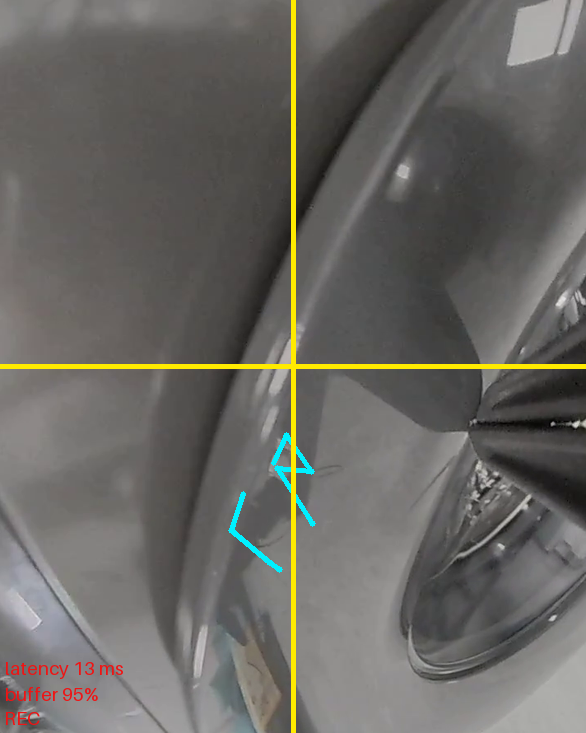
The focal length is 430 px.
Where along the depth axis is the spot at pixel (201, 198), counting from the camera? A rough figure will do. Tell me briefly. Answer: Around 3 inches.
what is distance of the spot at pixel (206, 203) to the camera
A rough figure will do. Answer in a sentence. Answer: That's 3 inches.
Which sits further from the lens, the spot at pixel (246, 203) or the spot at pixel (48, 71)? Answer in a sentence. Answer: It would be the spot at pixel (246, 203).
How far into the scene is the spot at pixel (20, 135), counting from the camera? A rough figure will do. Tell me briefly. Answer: Close to 2 inches.
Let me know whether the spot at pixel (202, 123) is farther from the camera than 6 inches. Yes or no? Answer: no
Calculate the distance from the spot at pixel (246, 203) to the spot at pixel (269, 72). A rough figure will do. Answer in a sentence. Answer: I'd say 1 inch.
